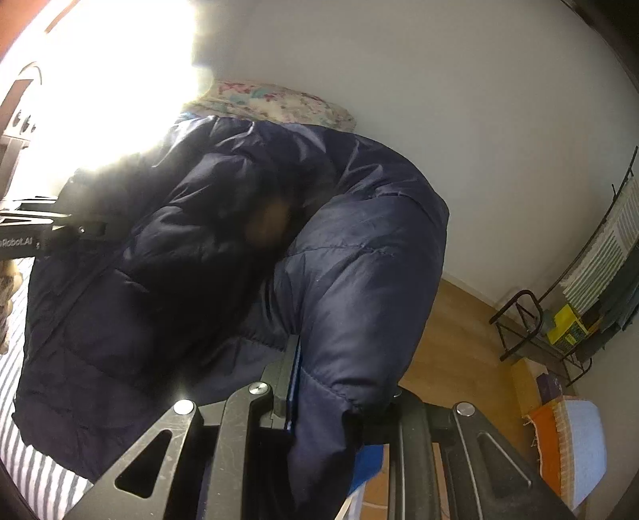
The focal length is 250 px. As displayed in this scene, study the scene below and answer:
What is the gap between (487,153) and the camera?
89.2 centimetres

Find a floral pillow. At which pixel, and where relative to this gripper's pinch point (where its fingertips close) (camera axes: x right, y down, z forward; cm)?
[276,104], offset (-15.8, -61.4, 54.9)

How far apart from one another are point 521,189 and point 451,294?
2.677 feet

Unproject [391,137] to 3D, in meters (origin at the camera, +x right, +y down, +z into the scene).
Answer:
(0.320, -0.641, 0.990)

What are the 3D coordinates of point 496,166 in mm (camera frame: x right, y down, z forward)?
(866, -545, 919)

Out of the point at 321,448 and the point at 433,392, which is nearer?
the point at 321,448

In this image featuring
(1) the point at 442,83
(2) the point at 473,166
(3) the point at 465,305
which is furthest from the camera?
(3) the point at 465,305

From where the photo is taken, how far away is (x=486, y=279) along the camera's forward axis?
142.2 cm

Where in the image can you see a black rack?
(538, 329)

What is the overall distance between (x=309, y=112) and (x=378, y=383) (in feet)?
2.802

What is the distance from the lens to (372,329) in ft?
0.261

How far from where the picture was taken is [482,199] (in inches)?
42.17

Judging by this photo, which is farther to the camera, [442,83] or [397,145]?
[397,145]

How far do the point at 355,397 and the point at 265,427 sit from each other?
29 mm

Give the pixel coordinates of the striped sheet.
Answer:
(28,452)

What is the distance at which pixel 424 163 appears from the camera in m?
1.037

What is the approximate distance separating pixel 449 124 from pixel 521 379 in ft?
4.833

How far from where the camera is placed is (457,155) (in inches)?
37.71

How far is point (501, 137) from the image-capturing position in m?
0.803

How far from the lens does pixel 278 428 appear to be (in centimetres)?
6.4

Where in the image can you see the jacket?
[240,260]
